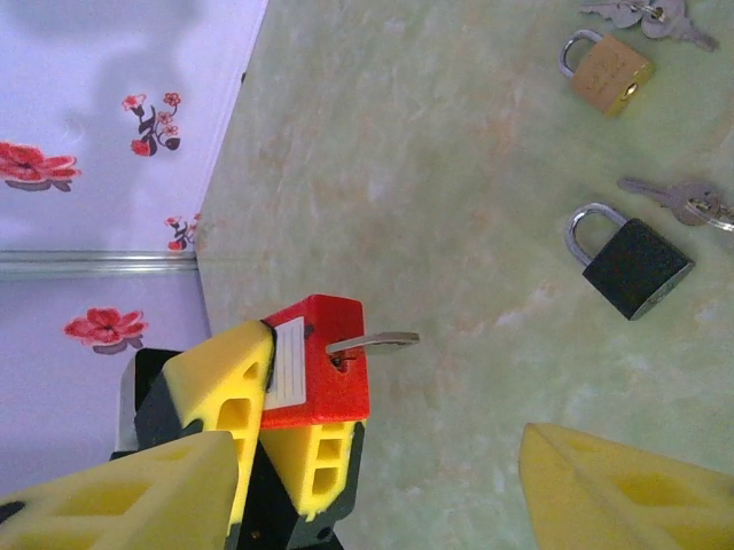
Write the position of the key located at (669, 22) relative to the camera as x, y, z, in mm, using the axes x right, y down, z forward.
(116, -99, 172)
Determine where the white label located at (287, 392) lies with respect to the gripper's fingertips, reporting x, y, z in mm with camera axes x right, y down, z forward.
(-28, 0, 48)
